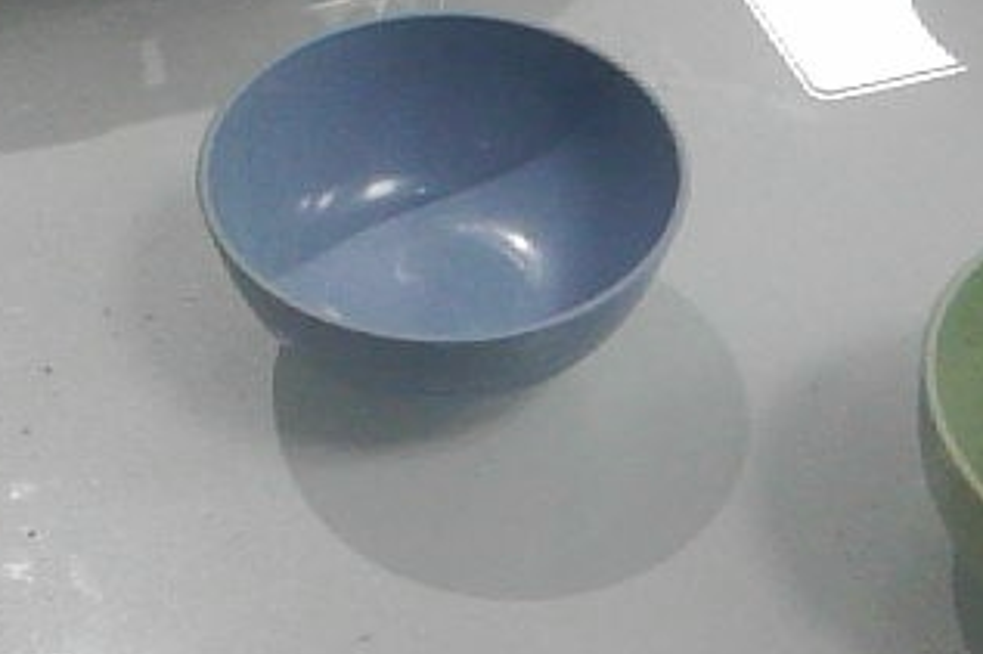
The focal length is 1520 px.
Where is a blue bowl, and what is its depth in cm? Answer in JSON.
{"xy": [444, 190], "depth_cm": 48.2}
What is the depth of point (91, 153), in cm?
51.0
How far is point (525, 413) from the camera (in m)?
0.44
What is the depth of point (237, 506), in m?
0.42
